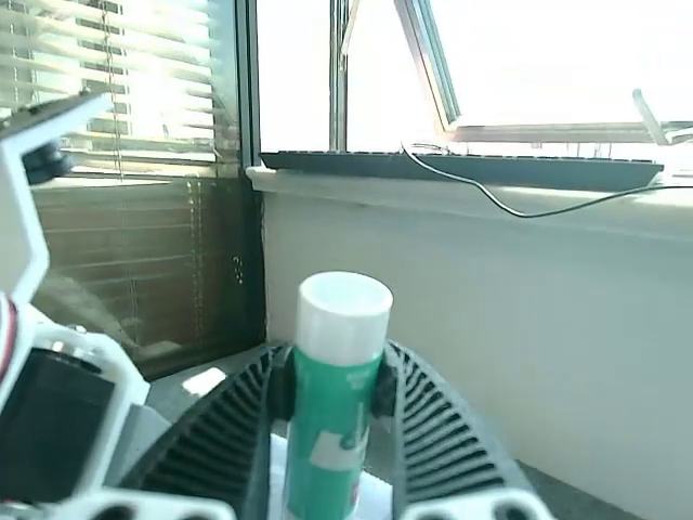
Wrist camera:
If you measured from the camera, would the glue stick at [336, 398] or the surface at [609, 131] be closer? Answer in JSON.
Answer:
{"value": "glue stick at [336, 398]"}
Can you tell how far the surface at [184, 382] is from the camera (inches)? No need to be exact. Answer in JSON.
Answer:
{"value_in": 25}
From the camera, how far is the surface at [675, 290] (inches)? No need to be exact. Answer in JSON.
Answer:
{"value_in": 15}
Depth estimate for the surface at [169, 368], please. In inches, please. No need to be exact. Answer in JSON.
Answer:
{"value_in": 28}
